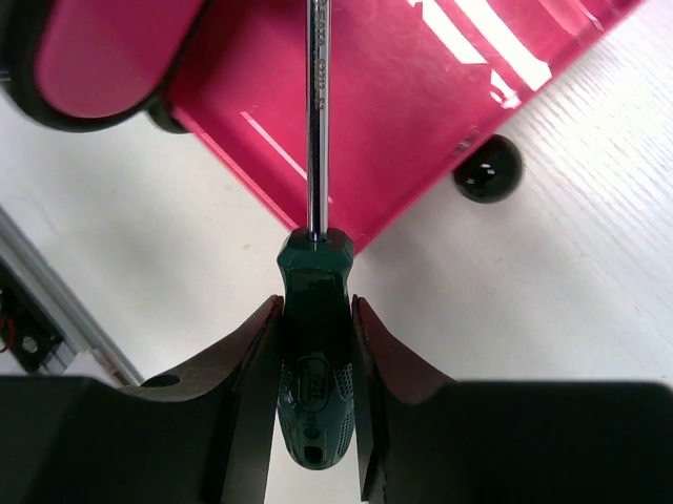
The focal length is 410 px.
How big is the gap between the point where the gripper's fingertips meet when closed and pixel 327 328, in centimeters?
2.6

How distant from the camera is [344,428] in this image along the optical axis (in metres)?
0.15

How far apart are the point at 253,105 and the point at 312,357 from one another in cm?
14.9

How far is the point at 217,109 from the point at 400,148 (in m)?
0.10

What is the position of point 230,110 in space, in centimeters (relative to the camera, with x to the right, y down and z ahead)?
(-5.7, -7.9, 22.0)

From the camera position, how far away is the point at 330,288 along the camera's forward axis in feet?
0.39

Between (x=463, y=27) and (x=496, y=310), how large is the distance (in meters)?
0.17

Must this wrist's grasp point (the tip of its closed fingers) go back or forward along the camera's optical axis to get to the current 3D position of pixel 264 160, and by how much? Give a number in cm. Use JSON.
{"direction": "forward", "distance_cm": 6.8}

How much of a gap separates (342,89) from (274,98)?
37 millimetres

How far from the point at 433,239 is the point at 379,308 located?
6.5 cm

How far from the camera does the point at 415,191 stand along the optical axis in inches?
8.08

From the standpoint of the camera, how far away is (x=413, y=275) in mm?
284

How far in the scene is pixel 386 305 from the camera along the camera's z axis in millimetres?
298

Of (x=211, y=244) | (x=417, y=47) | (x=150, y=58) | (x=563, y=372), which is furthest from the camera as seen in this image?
(x=211, y=244)

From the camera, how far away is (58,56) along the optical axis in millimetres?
128

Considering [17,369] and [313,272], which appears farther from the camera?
[17,369]

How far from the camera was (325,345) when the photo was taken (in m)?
0.13

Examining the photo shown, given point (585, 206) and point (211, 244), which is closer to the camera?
point (585, 206)

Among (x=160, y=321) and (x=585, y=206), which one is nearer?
(x=585, y=206)

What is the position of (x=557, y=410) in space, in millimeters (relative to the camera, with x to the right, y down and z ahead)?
(18, 12, 32)

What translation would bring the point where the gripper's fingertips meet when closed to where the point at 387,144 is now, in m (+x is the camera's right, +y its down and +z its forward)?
(0.032, -0.074, 0.057)

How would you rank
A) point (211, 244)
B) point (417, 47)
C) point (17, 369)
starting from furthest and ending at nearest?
point (17, 369) → point (211, 244) → point (417, 47)

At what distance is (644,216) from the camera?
0.741 ft

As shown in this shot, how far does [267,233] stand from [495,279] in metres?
0.17

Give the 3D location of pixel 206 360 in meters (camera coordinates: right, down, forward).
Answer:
(-0.027, 0.022, 0.086)

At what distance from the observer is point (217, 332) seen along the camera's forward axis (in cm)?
36.6

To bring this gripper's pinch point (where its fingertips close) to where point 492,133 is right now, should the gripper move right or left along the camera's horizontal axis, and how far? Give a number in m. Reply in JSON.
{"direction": "right", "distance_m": 0.072}
